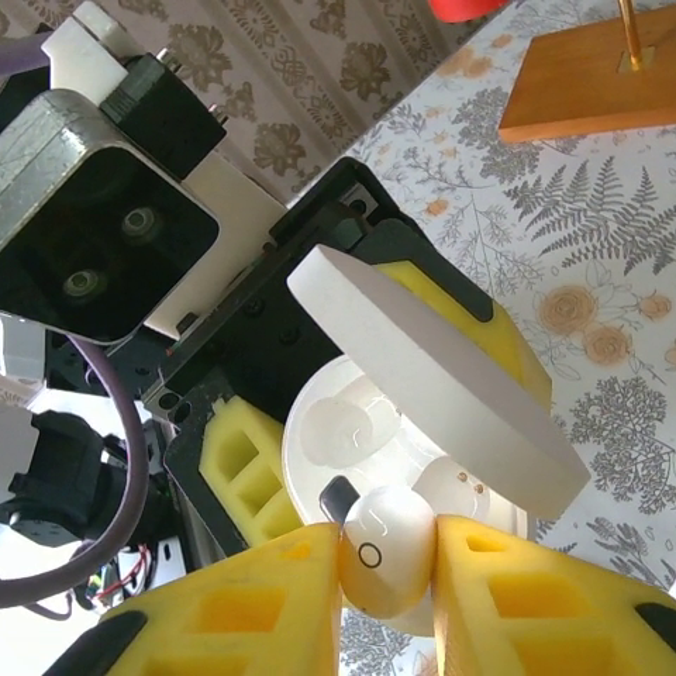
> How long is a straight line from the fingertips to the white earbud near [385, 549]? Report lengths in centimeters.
My estimate: 1.0 centimeters.
